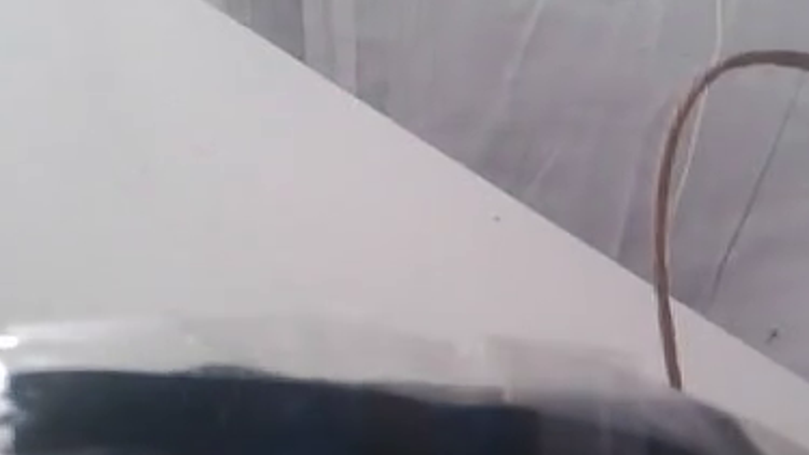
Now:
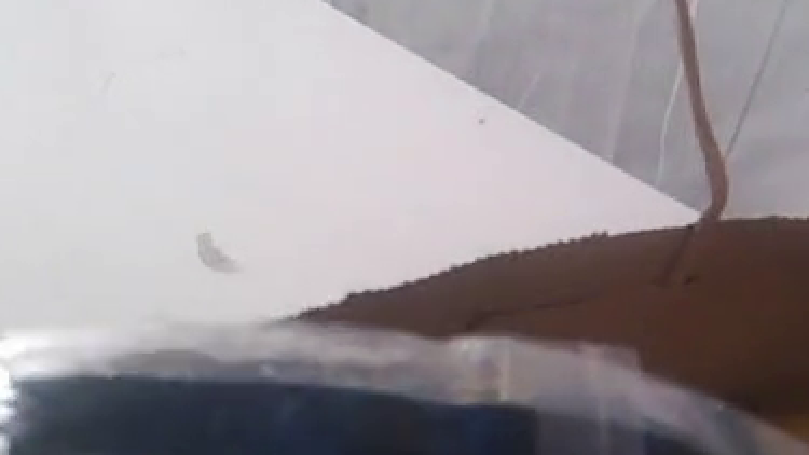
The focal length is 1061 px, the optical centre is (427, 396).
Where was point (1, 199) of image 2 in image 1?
[42, 295]
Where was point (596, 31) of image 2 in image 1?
[607, 125]
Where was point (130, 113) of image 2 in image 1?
[163, 207]
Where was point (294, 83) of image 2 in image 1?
[319, 176]
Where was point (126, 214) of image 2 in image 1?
[159, 311]
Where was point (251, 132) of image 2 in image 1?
[277, 228]
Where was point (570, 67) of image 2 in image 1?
[583, 156]
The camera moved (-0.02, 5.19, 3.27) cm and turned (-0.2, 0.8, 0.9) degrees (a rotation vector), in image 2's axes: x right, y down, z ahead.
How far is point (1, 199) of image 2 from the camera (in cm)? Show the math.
In image 1: (42, 295)
Lens distortion: small
With the camera's turn undone = (42, 295) rotated by (0.2, -0.8, -0.9) degrees = (23, 297)
Shift in y = 297 − 199 = 98 px
Pixels from centre = 297 − 396 = -99 px
Depth = (focal length × move down − pixels from centre × move ahead) ÷ shift = (1061 × 5.19 − (-99) × 3.27) ÷ 98 = (5506.59 − (-323.73)) ÷ 98 = 5830.32 ÷ 98 = 59.5 cm
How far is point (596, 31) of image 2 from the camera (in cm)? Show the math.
In image 1: (607, 125)
Lens distortion: small
With the camera's turn undone = (607, 125) rotated by (0.2, -0.8, -0.9) degrees = (588, 119)
Shift in y = 119 − 31 = 88 px
Pixels from centre = 119 − 396 = -277 px
Depth = (focal length × move down − pixels from centre × move ahead) ÷ shift = (1061 × 5.19 − (-277) × 3.27) ÷ 88 = (5506.59 − (-905.79)) ÷ 88 = 6412.38 ÷ 88 = 72.9 cm
